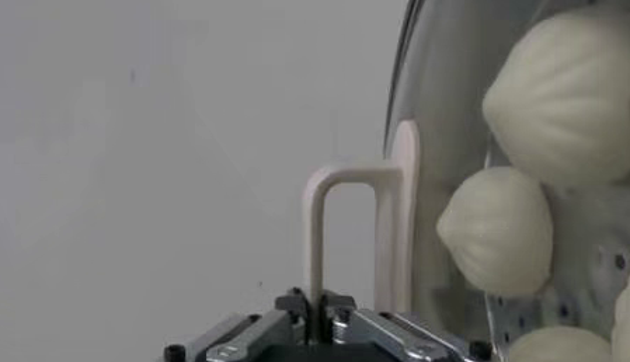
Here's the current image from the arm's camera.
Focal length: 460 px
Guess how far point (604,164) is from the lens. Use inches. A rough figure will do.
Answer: Approx. 7 in
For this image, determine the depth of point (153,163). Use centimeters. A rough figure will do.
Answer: Approx. 49 cm
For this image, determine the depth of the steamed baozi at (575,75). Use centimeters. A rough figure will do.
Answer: Approx. 17 cm
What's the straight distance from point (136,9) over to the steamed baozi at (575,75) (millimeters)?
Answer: Approx. 438 mm
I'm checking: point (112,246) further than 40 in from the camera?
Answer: No
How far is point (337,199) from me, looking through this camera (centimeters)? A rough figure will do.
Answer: Approx. 50 cm
